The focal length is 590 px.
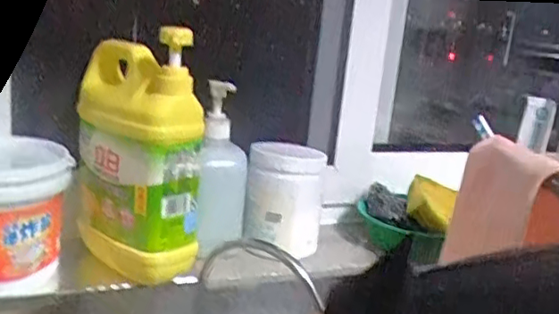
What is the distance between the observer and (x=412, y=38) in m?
1.636

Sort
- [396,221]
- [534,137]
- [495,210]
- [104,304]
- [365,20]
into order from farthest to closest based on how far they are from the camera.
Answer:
[534,137] > [365,20] > [396,221] > [104,304] > [495,210]

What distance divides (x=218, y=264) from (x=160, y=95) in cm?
19.1

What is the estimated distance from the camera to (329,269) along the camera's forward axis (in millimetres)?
679

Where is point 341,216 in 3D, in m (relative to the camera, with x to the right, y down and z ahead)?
(0.085, 0.081, 0.810)

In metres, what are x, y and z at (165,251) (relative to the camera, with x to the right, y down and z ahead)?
(-0.107, 0.089, 0.560)

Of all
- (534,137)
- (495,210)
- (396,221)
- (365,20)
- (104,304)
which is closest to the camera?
(495,210)

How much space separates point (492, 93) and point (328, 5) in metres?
0.668

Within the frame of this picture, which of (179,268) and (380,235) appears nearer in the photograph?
(179,268)

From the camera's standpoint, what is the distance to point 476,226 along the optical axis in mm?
567

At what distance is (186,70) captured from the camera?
1.763 ft

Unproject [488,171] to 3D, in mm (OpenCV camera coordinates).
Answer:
(201, 14, 570)

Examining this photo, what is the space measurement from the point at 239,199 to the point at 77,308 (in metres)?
0.207

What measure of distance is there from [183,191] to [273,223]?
13.5 cm

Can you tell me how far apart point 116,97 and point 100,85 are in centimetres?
4.7

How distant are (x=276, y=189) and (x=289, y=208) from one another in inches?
1.11

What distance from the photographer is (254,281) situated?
631 mm

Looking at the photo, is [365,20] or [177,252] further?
[365,20]

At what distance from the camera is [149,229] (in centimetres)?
55.8

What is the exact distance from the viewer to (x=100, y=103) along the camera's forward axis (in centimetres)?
56.8

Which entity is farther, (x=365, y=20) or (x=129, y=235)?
(x=365, y=20)

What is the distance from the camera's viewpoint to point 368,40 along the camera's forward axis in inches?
30.92

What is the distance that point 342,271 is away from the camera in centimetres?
67.4
